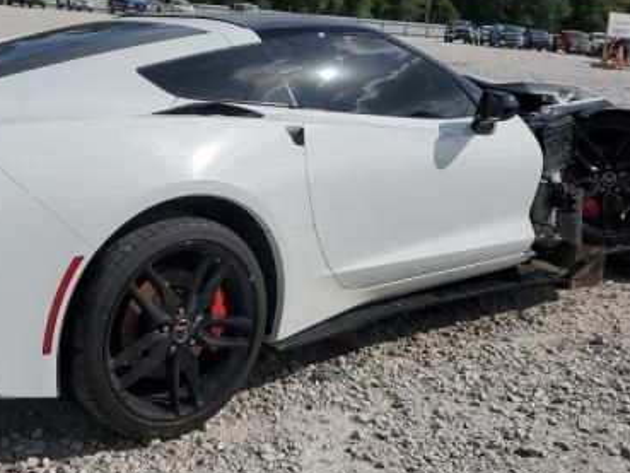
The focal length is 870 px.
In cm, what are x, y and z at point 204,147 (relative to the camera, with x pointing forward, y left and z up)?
(292, 37, 30)

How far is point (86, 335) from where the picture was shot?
8.67 ft

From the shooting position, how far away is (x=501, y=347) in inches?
162

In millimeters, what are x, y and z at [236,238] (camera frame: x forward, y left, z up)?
(2983, 270, -6)

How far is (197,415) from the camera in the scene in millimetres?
3022

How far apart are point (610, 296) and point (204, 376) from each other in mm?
2721

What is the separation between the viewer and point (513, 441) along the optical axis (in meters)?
3.27

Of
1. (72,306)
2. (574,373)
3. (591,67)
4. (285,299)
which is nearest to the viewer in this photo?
(72,306)

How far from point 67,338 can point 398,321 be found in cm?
198

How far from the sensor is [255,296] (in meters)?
3.08

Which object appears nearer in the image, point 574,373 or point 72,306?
point 72,306

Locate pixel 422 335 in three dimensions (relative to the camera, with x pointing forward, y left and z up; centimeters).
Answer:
(415, -50, -46)

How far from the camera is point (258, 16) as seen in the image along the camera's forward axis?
147 inches

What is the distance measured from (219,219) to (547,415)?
4.96 feet

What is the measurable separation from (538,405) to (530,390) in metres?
0.14

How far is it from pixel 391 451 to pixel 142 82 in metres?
1.56

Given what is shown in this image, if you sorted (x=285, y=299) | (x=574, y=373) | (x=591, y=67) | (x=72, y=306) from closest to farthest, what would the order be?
(x=72, y=306), (x=285, y=299), (x=574, y=373), (x=591, y=67)

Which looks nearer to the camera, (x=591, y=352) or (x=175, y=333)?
(x=175, y=333)

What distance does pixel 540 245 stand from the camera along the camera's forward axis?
467cm

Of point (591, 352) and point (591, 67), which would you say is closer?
point (591, 352)

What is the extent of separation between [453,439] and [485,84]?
2.01m

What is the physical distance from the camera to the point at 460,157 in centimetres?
387

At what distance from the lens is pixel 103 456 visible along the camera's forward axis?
289cm
